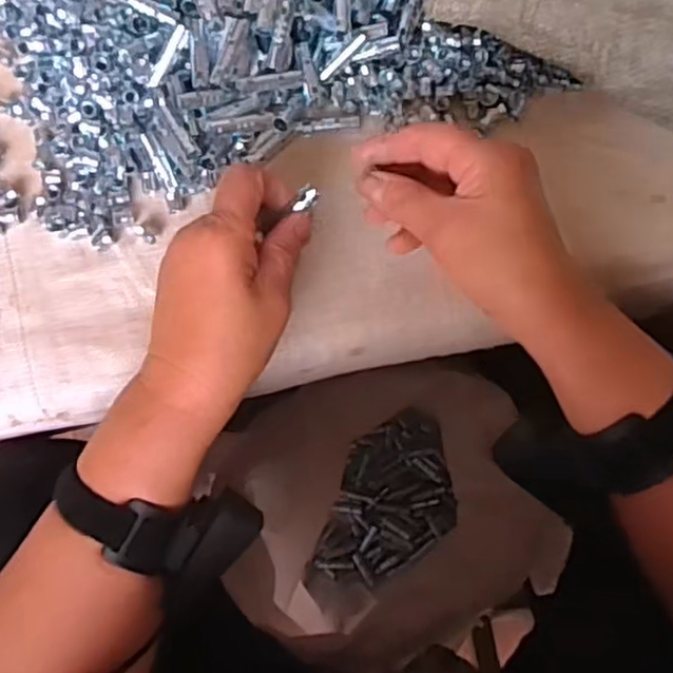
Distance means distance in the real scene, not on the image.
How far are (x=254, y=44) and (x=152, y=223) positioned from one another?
13.1 centimetres

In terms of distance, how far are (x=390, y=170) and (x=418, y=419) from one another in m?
0.55

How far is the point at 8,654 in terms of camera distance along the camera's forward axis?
369mm

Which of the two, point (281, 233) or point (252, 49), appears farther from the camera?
point (252, 49)

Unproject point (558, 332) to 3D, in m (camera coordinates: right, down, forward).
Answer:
(0.108, -0.002, 0.352)

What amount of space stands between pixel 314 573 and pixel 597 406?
2.075 ft

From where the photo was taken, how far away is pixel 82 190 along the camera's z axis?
1.472 ft

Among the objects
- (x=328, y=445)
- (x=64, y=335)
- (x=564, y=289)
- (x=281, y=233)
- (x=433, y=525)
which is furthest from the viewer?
(x=433, y=525)

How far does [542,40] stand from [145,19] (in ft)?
0.81

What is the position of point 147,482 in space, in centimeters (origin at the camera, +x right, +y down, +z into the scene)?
(-9.6, 7.4, 36.1)

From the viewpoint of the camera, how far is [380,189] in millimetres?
387

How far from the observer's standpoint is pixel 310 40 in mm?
463

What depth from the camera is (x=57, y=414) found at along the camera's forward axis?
443mm

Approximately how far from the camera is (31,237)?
0.45m

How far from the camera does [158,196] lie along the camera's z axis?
452mm

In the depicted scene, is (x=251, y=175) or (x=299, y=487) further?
(x=299, y=487)

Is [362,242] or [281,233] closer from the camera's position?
[281,233]

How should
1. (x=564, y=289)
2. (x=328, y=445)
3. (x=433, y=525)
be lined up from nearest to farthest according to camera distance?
(x=564, y=289)
(x=328, y=445)
(x=433, y=525)

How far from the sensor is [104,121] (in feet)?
1.46

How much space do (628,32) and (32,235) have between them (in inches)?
14.92

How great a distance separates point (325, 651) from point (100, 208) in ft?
1.43

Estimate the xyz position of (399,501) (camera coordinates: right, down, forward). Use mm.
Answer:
(79, 208, 907)

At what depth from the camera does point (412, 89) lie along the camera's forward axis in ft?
1.54
